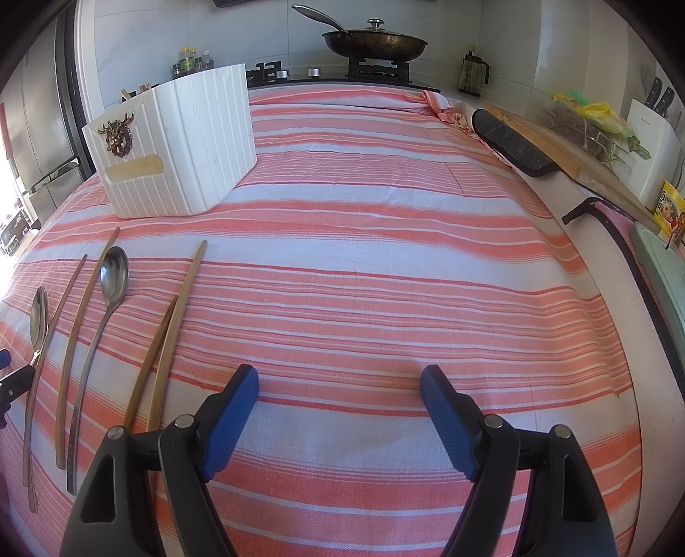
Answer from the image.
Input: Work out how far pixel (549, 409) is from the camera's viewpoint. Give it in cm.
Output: around 9.8 cm
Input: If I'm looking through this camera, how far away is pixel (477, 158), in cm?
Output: around 28.6 cm
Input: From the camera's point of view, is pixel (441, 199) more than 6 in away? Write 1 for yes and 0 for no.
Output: 1
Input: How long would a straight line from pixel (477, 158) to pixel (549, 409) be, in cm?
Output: around 32.1 cm
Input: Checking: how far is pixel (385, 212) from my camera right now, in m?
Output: around 0.196 m
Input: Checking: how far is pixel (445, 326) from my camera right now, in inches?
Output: around 5.3 in
